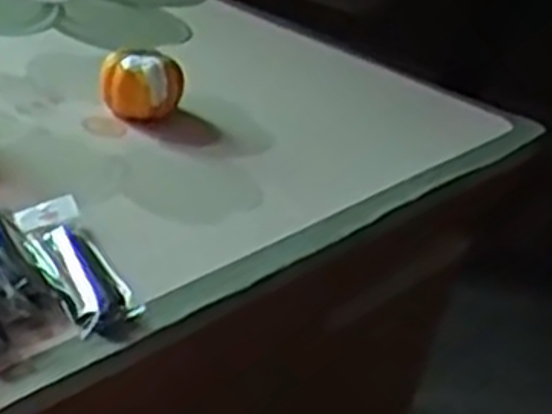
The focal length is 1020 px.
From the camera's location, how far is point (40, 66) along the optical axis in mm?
1060

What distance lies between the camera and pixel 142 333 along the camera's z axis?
69.5 centimetres

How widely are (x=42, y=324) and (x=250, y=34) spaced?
75.8 centimetres

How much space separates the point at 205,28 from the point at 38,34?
0.279 meters

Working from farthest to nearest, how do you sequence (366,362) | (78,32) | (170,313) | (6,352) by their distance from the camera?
(366,362)
(78,32)
(170,313)
(6,352)

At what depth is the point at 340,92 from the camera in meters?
1.331

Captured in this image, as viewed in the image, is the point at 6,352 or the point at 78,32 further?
the point at 78,32

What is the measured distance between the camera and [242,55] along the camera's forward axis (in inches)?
54.07

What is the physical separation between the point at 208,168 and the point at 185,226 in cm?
7.2

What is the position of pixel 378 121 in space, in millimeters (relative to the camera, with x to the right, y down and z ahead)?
(121, -104, 1321)

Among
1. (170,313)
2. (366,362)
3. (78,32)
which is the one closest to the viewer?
(170,313)

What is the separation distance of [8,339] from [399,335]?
34.63 inches

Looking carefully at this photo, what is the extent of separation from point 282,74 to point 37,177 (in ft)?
1.845

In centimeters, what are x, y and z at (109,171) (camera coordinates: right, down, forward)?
(-14.4, -3.1, 88.4)

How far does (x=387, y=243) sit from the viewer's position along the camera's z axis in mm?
1377

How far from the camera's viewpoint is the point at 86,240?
0.772 m

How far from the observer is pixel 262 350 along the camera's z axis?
139.3 centimetres

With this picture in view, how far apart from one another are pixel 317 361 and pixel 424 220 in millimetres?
241

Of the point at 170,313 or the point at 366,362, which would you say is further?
the point at 366,362

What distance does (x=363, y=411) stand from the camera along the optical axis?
148.2 cm

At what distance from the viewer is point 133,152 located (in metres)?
0.921

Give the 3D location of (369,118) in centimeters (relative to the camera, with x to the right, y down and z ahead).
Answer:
(11.0, -10.9, 132.4)
